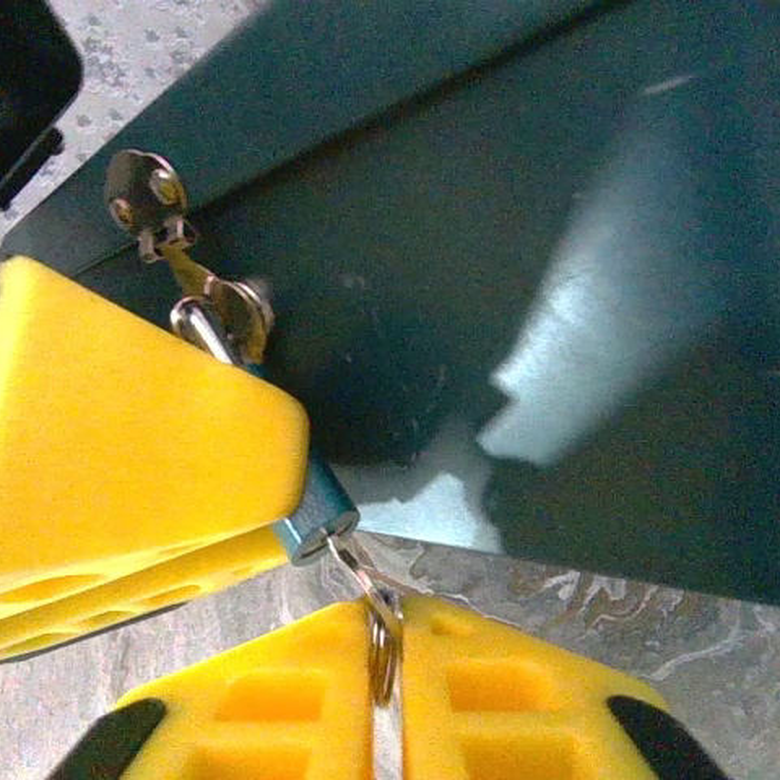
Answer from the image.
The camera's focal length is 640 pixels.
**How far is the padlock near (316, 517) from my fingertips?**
Approximately 1.0 inches

